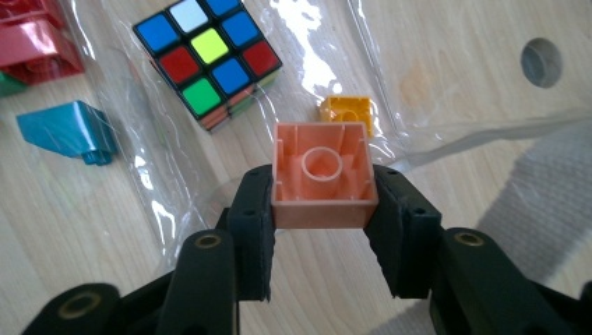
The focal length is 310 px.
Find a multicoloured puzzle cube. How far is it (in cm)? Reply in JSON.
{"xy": [205, 60], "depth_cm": 15.5}
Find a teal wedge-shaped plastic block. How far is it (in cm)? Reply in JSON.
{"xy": [66, 130], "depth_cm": 16.3}
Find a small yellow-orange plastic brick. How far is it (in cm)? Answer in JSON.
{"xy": [346, 112], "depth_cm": 21.2}
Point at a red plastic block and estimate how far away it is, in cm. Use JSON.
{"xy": [31, 41], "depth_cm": 15.9}
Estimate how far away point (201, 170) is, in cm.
20.9
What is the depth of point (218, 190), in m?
0.212
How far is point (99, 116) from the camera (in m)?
0.185
